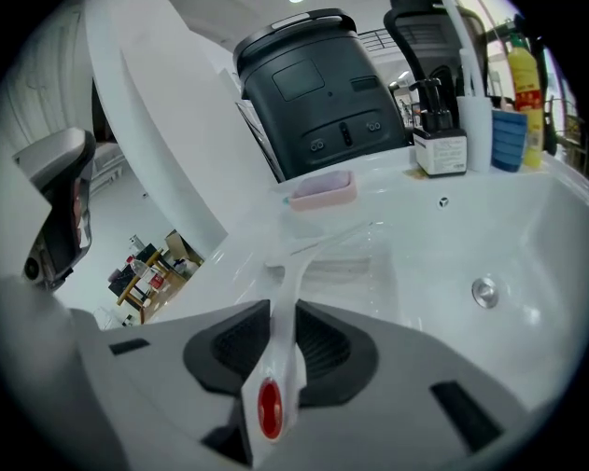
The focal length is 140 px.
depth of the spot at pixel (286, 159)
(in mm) The spot at pixel (286, 159) sits 515 millimeters from the camera.
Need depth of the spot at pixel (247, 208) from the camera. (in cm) The spot at pixel (247, 208) appears at a camera distance of 29.9 centimeters.
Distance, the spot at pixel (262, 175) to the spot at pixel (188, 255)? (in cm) Going straight from the spot at pixel (262, 175) to the spot at pixel (188, 255) covers 114.5 centimeters.
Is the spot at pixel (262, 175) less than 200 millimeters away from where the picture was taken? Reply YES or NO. NO
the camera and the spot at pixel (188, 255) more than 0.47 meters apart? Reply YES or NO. YES
